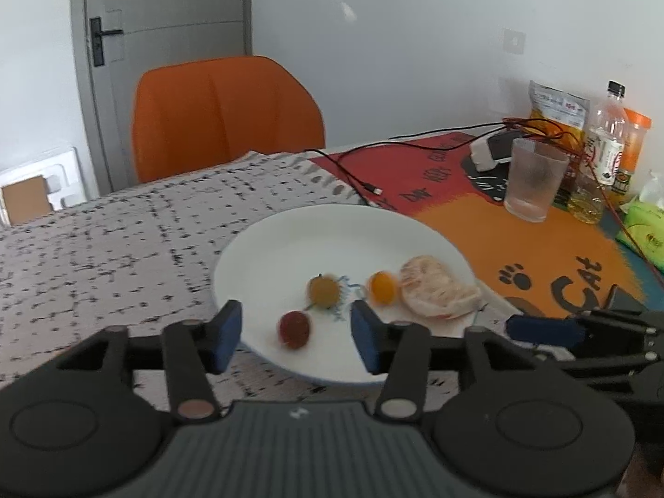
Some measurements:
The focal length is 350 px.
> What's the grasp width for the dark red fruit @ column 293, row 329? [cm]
2.3 cm
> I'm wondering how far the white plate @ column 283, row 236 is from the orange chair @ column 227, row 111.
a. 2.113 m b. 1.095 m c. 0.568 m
c
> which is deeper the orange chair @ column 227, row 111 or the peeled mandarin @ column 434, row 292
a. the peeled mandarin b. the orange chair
b
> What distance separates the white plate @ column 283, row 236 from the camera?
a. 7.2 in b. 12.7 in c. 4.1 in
b
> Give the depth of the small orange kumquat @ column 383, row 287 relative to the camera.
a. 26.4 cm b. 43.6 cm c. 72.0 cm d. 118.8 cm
a
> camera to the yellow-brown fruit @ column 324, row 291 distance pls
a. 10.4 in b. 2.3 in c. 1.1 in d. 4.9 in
a
